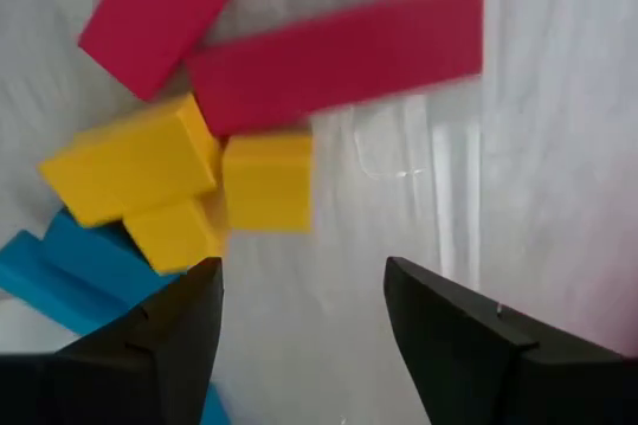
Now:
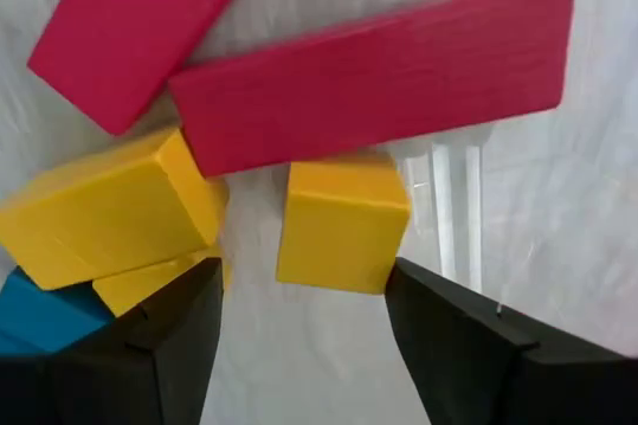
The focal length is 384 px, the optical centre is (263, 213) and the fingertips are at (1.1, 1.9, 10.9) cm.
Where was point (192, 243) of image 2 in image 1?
[204, 186]
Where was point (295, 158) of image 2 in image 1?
[283, 116]
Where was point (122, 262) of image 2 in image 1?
[148, 201]
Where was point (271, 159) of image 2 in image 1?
[265, 116]
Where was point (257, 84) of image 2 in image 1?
[254, 60]
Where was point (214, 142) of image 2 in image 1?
[221, 106]
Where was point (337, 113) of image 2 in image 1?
[316, 81]
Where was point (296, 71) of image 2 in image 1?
[284, 50]
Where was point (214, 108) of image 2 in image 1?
[221, 79]
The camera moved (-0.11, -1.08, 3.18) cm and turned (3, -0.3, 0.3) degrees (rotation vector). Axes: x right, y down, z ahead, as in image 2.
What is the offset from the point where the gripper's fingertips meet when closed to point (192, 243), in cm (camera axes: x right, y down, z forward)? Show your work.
Same point in image 1: (204, 186)
Lens distortion: small
With the camera's turn undone = (204, 186) rotated by (-3, 0.3, -0.3) degrees = (206, 206)
Shift in y = 206 - 243 = -37 px
Pixels from centre = 206 - 213 = -7 px
Depth = (focal length * move down - pixels from centre * move ahead) / shift = (384 * (-1.08) - (-7) * 3.18) / (-37) = (-414.72 - (-22.26)) / (-37) = -392.46 / (-37) = 10.6 cm
Right of the camera = (x - centre x) * depth / focal length = (192 - 263) * 10.6 / 384 = -2.0 cm
Down from the camera = (y - centre y) * depth / focal length = (243 - 213) * 10.6 / 384 = 0.8 cm
Offset = (right, down, depth) - fingertips = (-2.0, 0.8, 10.6) - (1.1, 1.9, 10.9) = (-3.1, -1.1, -0.3) cm
Between the fingers? maybe
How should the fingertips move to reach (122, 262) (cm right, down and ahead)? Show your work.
Same point in image 1: (148, 201)
Lens distortion: small
With the camera's turn undone = (148, 201) rotated by (-3, 0.3, -0.3) degrees = (150, 222)
Shift in y = 222 - 262 = -40 px
Pixels from centre = 222 - 213 = 9 px
Depth = (focal length * move down - pixels from centre * move ahead) / shift = (384 * (-1.08) - 9 * 3.18) / (-40) = (-414.72 - 28.62) / (-40) = -443.34 / (-40) = 11.1 cm
Right of the camera = (x - centre x) * depth / focal length = (122 - 263) * 11.1 / 384 = -4.1 cm
Down from the camera = (y - centre y) * depth / focal length = (262 - 213) * 11.1 / 384 = 1.4 cm
Offset = (right, down, depth) - fingertips = (-4.1, 1.4, 11.1) - (1.1, 1.9, 10.9) = (-5.2, -0.5, 0.2) cm
Between the fingers? no
